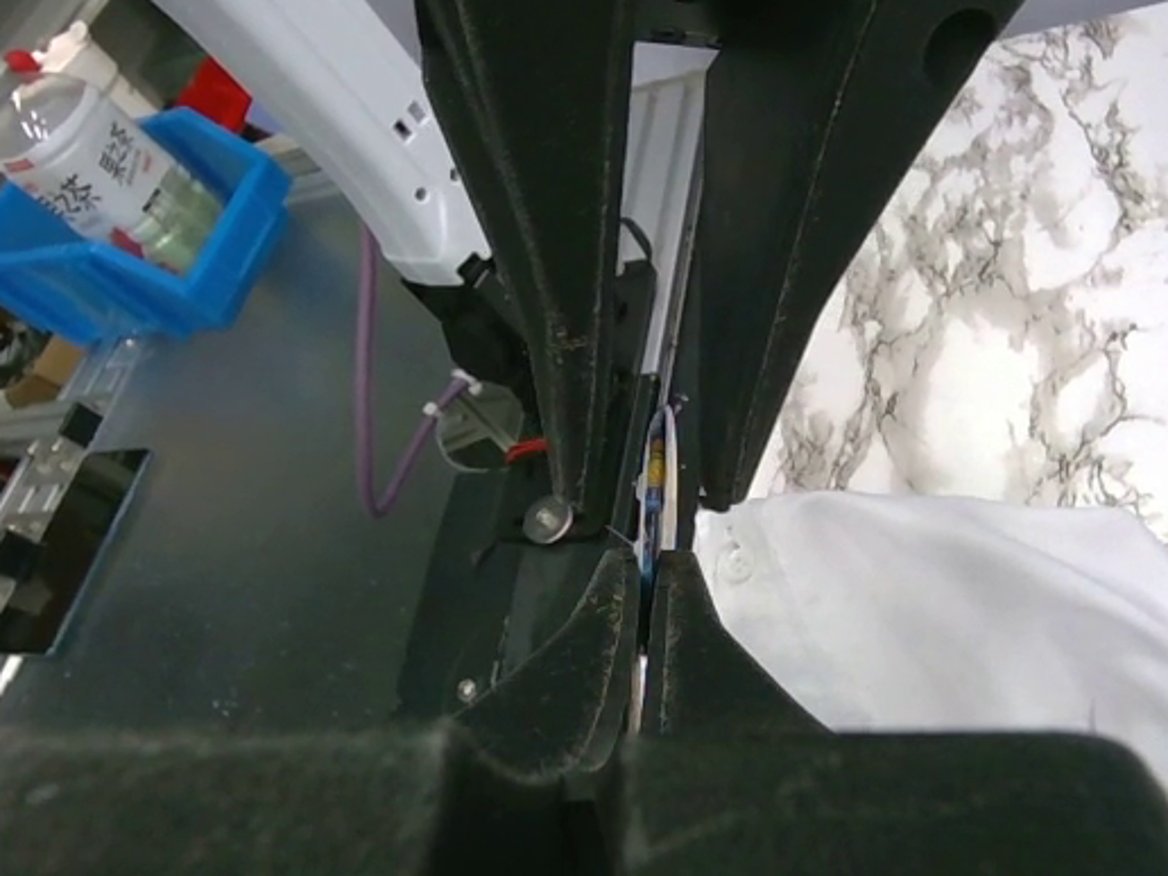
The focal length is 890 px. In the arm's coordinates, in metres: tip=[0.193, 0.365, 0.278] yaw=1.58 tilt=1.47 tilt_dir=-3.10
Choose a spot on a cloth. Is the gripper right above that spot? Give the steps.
Cloth: pixel (899, 614)
Spot straight below the gripper: (892, 848)
Offset right in the image ≈ 0.027 m
Offset up in the image ≈ 0.045 m
Image right, in the arm's axes = (cos(yaw), sin(yaw)) = (cos(1.58), sin(1.58)) = (-0.009, 1.000)
Image up, in the arm's axes = (-sin(yaw), cos(yaw)) = (-1.000, -0.009)
Move = offset right * image right + offset up * image up = 0.027 * (-0.009, 1.000) + 0.045 * (-1.000, -0.009) = (-0.045, 0.027) m
Goal = tip + move = (0.193, 0.365) + (-0.045, 0.027) = (0.148, 0.392) m
Distance to move = sqrt((-0.045)^2 + 0.027^2) = 0.052 m
Lined up (within 0.02 m)? 0.052 >= 0.02, so no
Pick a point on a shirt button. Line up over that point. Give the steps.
Shirt button: pixel (734, 564)
Spot straight below the gripper: (892, 848)
Offset right in the image ≈ -0.017 m
Offset up in the image ≈ 0.058 m
Image right, in the arm's axes = (cos(yaw), sin(yaw)) = (cos(1.58), sin(1.58)) = (-0.009, 1.000)
Image up, in the arm's axes = (-sin(yaw), cos(yaw)) = (-1.000, -0.009)
Move = offset right * image right + offset up * image up = -0.017 * (-0.009, 1.000) + 0.058 * (-1.000, -0.009) = (-0.058, -0.018) m
Goal = tip + move = (0.193, 0.365) + (-0.058, -0.018) = (0.135, 0.347) m
Distance to move = sqrt((-0.058)^2 + (-0.018)^2) = 0.061 m
Already lined up (within 0.02 m)? 0.061 >= 0.02, so no
